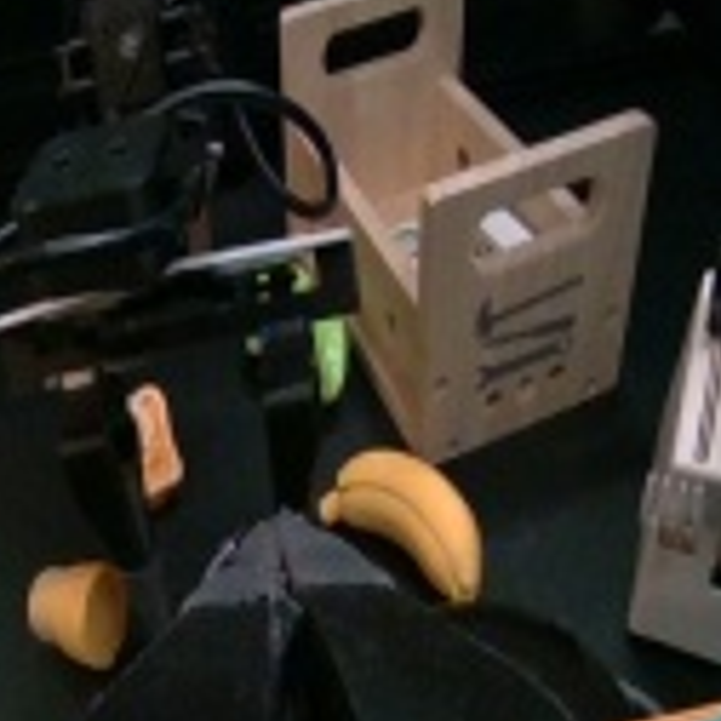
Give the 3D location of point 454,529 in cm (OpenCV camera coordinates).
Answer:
(4.3, 6.0, 42.7)

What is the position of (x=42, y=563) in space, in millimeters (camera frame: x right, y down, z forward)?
(-170, 81, 462)

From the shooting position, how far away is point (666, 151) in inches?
28.12

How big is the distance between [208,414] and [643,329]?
266 millimetres

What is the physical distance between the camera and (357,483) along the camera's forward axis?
1.484 ft

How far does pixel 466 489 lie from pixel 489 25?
471mm

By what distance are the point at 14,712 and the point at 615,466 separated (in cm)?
32.2

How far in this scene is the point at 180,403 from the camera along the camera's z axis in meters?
0.541

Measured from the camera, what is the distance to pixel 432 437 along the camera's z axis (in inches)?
18.96

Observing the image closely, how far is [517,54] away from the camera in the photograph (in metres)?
0.815

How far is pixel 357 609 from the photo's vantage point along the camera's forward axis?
0.107m

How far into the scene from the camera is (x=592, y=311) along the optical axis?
49.4 cm

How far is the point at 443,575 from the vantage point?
1.393 feet

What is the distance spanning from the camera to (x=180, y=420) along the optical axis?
1.739 ft

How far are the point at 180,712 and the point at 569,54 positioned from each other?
0.759m

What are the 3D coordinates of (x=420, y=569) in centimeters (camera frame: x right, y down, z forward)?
(2.8, 7.6, 43.7)

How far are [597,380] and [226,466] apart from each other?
0.210 metres
